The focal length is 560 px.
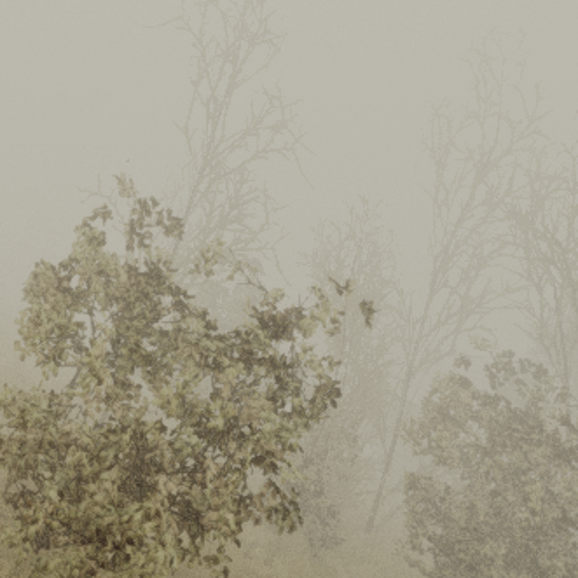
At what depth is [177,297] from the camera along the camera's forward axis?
22.0 ft

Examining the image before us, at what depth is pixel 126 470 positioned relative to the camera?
6.73 m

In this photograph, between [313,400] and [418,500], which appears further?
[418,500]

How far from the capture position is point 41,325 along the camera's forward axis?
18.8ft

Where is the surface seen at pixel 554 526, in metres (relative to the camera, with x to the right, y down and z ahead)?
(4.87, 4.33, 12.72)

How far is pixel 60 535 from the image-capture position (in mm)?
5583

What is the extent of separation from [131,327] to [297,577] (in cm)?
694

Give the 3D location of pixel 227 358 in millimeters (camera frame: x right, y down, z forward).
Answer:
(-730, 727, 6408)

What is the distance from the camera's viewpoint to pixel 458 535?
11556 millimetres

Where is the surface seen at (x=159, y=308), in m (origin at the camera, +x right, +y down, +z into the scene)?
(-1.66, 0.21, 6.99)

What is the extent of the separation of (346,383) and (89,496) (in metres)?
11.8

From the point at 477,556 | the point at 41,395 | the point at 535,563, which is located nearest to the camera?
the point at 41,395

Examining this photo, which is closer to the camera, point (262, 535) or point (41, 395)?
point (41, 395)

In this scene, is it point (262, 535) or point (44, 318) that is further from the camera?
point (262, 535)

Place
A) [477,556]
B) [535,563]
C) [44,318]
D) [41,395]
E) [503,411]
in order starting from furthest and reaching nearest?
[503,411] > [477,556] > [535,563] > [41,395] > [44,318]

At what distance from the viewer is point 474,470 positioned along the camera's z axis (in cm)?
1387

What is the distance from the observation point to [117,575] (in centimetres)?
570

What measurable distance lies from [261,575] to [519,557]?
4.80 m

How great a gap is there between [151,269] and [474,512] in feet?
29.6

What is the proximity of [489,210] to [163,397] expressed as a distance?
1567cm

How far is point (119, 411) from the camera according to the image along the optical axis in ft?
20.4

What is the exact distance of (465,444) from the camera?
1462 centimetres
